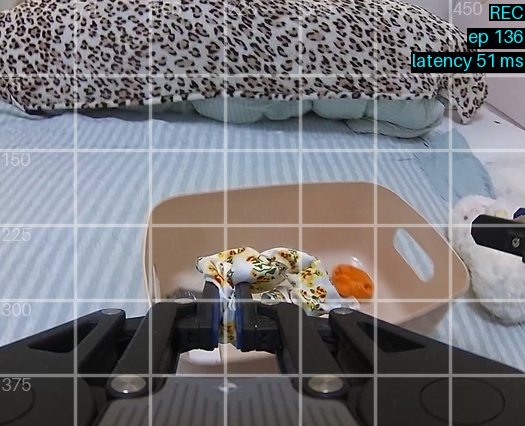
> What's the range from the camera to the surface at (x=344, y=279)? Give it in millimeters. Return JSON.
{"result_mm": 408}
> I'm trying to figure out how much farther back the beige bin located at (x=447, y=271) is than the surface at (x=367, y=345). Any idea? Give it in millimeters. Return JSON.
{"result_mm": 241}
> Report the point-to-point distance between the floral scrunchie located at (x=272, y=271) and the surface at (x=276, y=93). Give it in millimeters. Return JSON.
{"result_mm": 655}
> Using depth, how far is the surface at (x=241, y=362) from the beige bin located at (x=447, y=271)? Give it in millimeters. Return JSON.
{"result_mm": 245}
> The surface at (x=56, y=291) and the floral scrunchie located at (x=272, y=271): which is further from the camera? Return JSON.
{"result": "surface at (x=56, y=291)"}
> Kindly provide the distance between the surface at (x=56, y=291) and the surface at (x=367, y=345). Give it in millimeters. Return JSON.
{"result_mm": 380}
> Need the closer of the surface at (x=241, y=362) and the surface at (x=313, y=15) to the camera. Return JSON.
{"result": "surface at (x=241, y=362)"}
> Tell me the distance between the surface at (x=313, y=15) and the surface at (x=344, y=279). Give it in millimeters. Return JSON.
{"result_mm": 578}
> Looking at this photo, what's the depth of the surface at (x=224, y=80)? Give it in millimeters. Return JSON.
{"result_mm": 707}
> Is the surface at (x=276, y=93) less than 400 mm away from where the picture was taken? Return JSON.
{"result": false}
